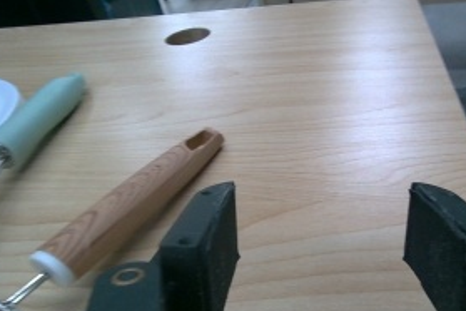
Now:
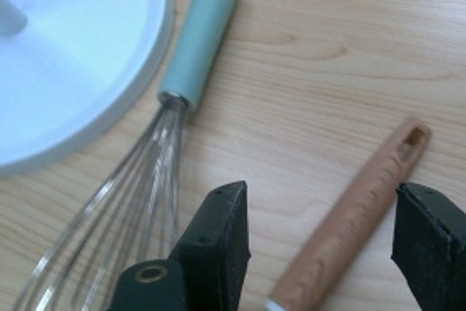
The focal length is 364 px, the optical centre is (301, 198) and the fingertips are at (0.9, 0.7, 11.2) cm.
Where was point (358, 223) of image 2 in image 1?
[140, 185]
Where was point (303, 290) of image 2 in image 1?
[70, 234]
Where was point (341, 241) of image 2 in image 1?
[119, 197]
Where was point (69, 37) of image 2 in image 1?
out of view
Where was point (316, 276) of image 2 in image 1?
[87, 223]
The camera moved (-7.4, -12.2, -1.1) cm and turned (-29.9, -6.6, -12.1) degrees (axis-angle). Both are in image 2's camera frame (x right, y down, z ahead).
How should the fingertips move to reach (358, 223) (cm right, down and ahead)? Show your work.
In image 1: (140, 185)
Lens distortion: small
Corrected for the turn = (140, 185) rotated by (29.9, 6.6, 12.1) degrees = (191, -59)
Parallax in y = -59 - 223 = -282 px
Pixels from centre = -59 - 198 = -257 px
Depth = (focal length * move down - pixels from centre * move ahead) / parallax = (364 * (-12.2) - (-257) * (-1.1)) / (-282) = (-4440.8 - 282.7) / (-282) = -4723.5 / (-282) = 16.8 cm
Right of the camera = (x - centre x) * depth / focal length = (358 - 301) * 16.8 / 364 = 2.6 cm
Down from the camera = (y - centre y) * depth / focal length = (223 - 198) * 16.8 / 364 = 1.2 cm
Offset = (right, down, depth) - fingertips = (2.6, 1.2, 16.8) - (0.9, 0.7, 11.2) = (1.7, 0.5, 5.6) cm
Is that point where the fingertips would close? no
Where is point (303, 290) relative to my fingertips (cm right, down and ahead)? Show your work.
In image 1: (70, 234)
Lens distortion: small
Corrected for the turn = (70, 234) rotated by (29.9, 6.6, 12.1) degrees = (120, -11)
Parallax in y = -11 - 290 = -301 px
Pixels from centre = -11 - 198 = -209 px
Depth = (focal length * move down - pixels from centre * move ahead) / parallax = (364 * (-12.2) - (-209) * (-1.1)) / (-301) = (-4440.8 - 229.9) / (-301) = -4670.7 / (-301) = 15.5 cm
Right of the camera = (x - centre x) * depth / focal length = (303 - 301) * 15.5 / 364 = 0.1 cm
Down from the camera = (y - centre y) * depth / focal length = (290 - 198) * 15.5 / 364 = 3.9 cm
Offset = (right, down, depth) - fingertips = (0.1, 3.9, 15.5) - (0.9, 0.7, 11.2) = (-0.8, 3.2, 4.3) cm
Is that point where the fingertips would close? no
